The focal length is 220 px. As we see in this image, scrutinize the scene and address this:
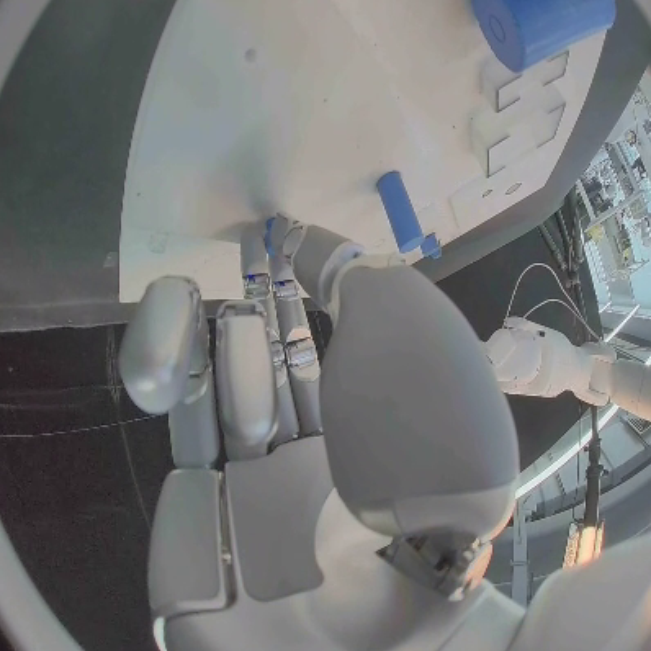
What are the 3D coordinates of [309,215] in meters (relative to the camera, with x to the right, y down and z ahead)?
(-0.011, -0.060, 0.143)

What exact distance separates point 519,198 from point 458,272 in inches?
17.48

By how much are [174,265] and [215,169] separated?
0.093 m

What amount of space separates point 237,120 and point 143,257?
0.371 ft

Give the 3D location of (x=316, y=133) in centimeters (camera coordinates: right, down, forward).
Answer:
(-0.5, -7.2, 8.8)

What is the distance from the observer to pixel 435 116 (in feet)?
0.300

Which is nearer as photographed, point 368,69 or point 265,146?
point 368,69

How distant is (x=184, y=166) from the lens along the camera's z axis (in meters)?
0.076

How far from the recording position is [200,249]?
14.4cm

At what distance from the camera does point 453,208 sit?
0.197 m

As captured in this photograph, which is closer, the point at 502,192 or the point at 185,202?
the point at 185,202

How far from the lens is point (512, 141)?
8.9 cm

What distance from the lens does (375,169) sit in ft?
0.399

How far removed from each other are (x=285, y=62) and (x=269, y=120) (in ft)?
0.071

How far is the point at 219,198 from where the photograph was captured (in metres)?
0.101

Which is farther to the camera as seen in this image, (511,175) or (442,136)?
(511,175)

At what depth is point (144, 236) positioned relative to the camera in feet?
0.360

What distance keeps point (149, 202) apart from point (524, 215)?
0.571m

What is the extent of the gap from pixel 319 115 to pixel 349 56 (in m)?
0.025

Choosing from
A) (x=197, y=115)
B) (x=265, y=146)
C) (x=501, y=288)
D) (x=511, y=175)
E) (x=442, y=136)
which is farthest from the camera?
(x=501, y=288)

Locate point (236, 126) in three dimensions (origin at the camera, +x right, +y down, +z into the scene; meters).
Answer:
(-0.038, -0.064, 0.071)

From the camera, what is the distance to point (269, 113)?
0.234 feet

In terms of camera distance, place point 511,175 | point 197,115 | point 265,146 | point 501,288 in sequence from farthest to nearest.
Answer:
point 501,288
point 511,175
point 265,146
point 197,115
